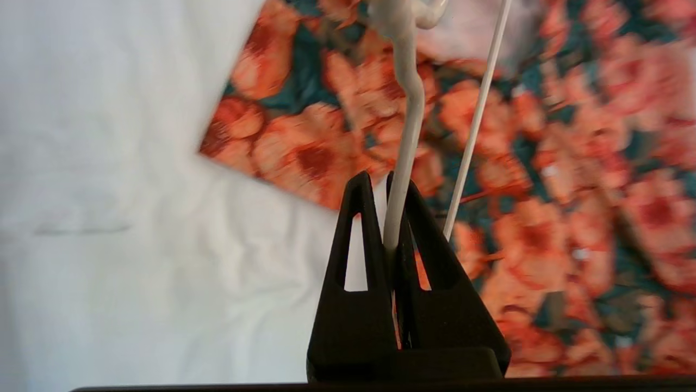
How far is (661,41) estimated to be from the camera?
1.384 feet

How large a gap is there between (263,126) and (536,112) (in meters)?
0.304

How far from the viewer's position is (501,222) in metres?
0.386

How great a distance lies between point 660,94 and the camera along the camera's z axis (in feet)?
1.408

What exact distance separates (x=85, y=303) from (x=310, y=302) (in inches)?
7.88

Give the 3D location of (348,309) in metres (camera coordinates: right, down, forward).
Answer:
(0.000, 0.026, 0.082)

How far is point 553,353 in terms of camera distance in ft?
1.191

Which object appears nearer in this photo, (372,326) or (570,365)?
(372,326)

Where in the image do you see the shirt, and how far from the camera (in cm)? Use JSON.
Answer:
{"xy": [543, 164], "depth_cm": 40.6}

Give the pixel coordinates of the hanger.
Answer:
[405,135]

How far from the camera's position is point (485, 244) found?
383 mm

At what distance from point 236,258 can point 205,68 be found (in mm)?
191

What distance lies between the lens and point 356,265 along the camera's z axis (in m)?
0.358

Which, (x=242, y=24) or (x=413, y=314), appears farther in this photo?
(x=242, y=24)

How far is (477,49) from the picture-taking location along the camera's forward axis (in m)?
0.396

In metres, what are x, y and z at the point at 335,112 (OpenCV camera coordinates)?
(-0.013, -0.088, 0.359)

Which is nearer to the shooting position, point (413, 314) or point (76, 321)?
point (413, 314)

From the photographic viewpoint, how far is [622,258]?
415mm

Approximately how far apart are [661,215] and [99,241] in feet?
2.009
